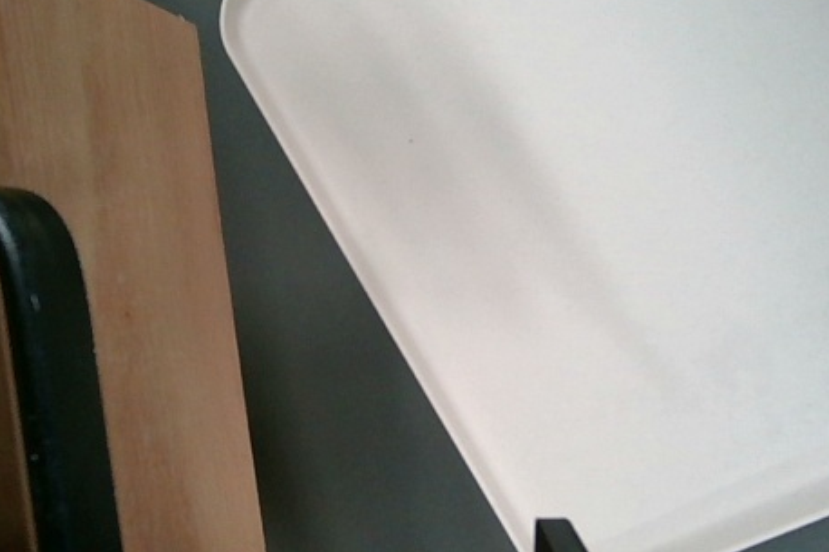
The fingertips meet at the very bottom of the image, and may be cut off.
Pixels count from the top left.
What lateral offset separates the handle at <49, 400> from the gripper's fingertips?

About 0.043 m left.

